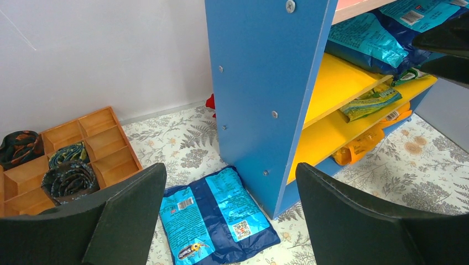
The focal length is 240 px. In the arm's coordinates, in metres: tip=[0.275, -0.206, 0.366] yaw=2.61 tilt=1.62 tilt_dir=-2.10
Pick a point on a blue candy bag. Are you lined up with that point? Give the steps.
Blue candy bag: pixel (219, 229)
Where the gripper would land if lowered straight down: below the image
Gap right in the image ≈ -0.027 m
Gap up in the image ≈ 0.080 m
Image right, in the arm's axes = (cos(yaw), sin(yaw)) = (cos(2.61), sin(2.61)) = (-0.862, 0.507)
Image up, in the arm's axes = (-sin(yaw), cos(yaw)) = (-0.507, -0.862)
Move = gap right · image right + gap up · image up = -0.027 · (-0.862, 0.507) + 0.080 · (-0.507, -0.862) = (-0.017, -0.083) m
Goal = tip + move = (0.275, -0.206) + (-0.017, -0.083) = (0.258, -0.289) m
Distance to move = √((-0.017)² + (-0.083)²) = 0.085 m
Lined up (within 0.02 m)? 0.085 ≥ 0.02, so no
